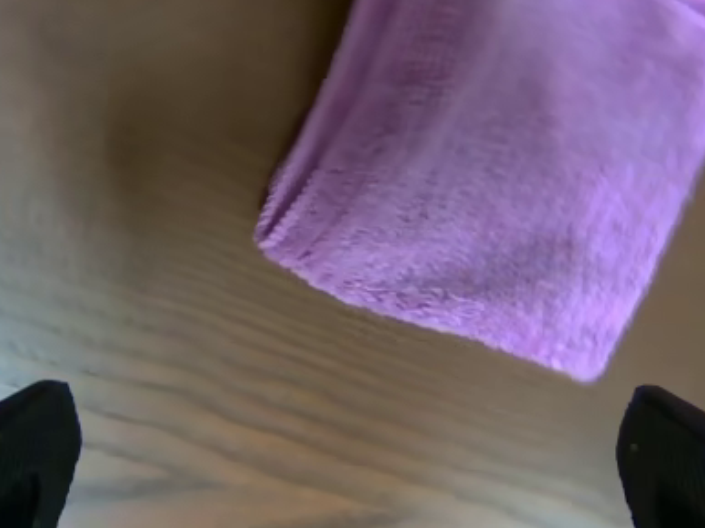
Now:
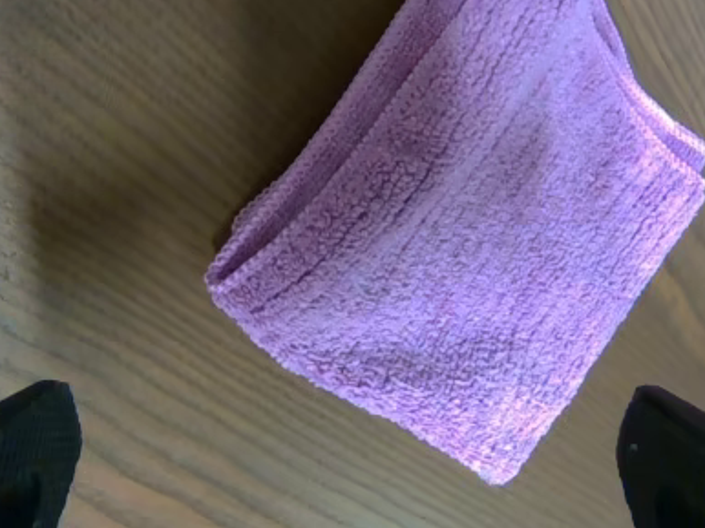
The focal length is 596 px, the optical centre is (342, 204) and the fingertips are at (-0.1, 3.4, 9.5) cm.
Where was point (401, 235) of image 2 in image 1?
[426, 161]
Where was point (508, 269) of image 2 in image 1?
[550, 172]
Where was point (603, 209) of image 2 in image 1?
[640, 92]
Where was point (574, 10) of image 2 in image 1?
out of view
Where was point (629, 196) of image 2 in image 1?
[666, 73]
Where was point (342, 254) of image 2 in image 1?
[369, 189]
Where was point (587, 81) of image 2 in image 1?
out of view
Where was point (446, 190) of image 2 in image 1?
[461, 110]
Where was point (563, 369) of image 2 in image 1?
[630, 259]
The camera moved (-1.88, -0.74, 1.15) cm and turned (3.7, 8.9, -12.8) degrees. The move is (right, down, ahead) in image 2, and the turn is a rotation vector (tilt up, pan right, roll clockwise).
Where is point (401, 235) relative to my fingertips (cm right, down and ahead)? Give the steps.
Match in image 1: (426, 161)
Lens distortion: small
Corrected for the turn = (426, 161) rotated by (-3.7, -8.9, 12.8) degrees = (337, 209)
Parallax in x = 337 - 401 = -64 px
Pixels from centre = 337 - 342 = -5 px
Depth = (focal length * move right - pixels from centre * move ahead) / parallax = (596 * (-1.88) - (-5) * 1.15) / (-64) = (-1120.48 - (-5.75)) / (-64) = -1114.73 / (-64) = 17.4 cm
Right of the camera = (x - centre x) * depth / focal length = (401 - 342) * 17.4 / 596 = 1.7 cm
Down from the camera = (y - centre y) * depth / focal length = (235 - 204) * 17.4 / 596 = 0.9 cm
From the fingertips = (right, down, depth) - fingertips = (1.7, 0.9, 17.4) - (-0.1, 3.4, 9.5) = (1.8, -2.5, 7.9) cm
Between the fingers? no
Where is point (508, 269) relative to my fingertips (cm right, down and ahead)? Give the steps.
Match in image 1: (550, 172)
Lens distortion: small
Corrected for the turn = (550, 172) rotated by (-3.7, -8.9, 12.8) degrees = (449, 246)
Parallax in x = 449 - 508 = -59 px
Pixels from centre = 449 - 342 = 107 px
Depth = (focal length * move right - pixels from centre * move ahead) / parallax = (596 * (-1.88) - 107 * 1.15) / (-59) = (-1120.48 - 123.05) / (-59) = -1243.53 / (-59) = 21.1 cm
Right of the camera = (x - centre x) * depth / focal length = (508 - 342) * 21.1 / 596 = 5.9 cm
Down from the camera = (y - centre y) * depth / focal length = (269 - 204) * 21.1 / 596 = 2.3 cm
From the fingertips = (right, down, depth) - fingertips = (5.9, 2.3, 21.1) - (-0.1, 3.4, 9.5) = (6.0, -1.1, 11.6) cm
Between the fingers? no
